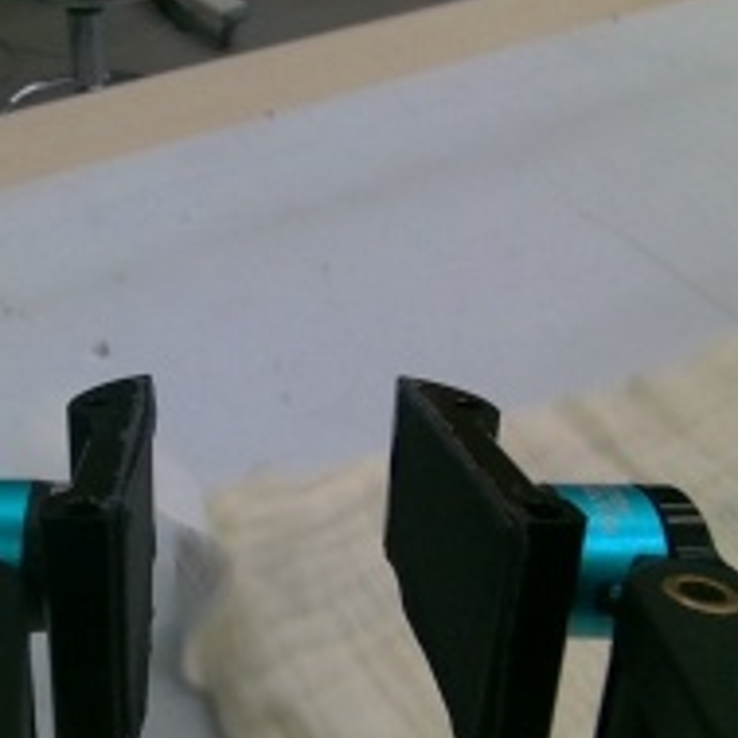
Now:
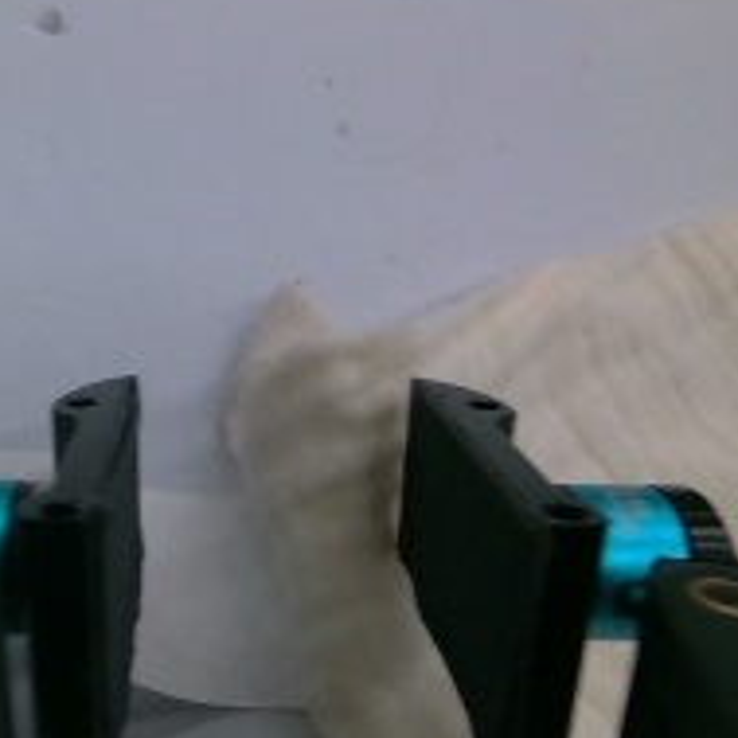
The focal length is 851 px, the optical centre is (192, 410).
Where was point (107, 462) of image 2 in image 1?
on the gripper
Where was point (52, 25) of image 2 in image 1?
[102, 350]
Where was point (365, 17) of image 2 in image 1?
[303, 321]
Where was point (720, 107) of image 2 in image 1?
[559, 351]
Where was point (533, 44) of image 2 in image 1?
[421, 324]
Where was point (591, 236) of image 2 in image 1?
hidden
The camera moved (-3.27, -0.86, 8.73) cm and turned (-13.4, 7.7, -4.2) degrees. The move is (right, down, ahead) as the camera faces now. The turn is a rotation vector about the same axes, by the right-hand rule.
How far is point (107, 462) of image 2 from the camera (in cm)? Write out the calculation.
In image 1: it moves with the camera, so can't triangulate
Depth: about 8.0 cm
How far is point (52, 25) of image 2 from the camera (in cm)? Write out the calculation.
In image 1: (102, 350)
Lens distortion: small
Without the rotation = (102, 350) rotated by (13.4, -7.7, 4.2) degrees = (-11, 127)
Shift in y = 127 - 25 = 102 px
Pixels from centre = 127 - 410 = -283 px
Depth = (focal length * move down - pixels from centre * move ahead) / shift = (851 * (-0.86) - (-283) * 8.73) / 102 = (-731.86 - (-2470.59)) / 102 = 1738.73 / 102 = 17.0 cm
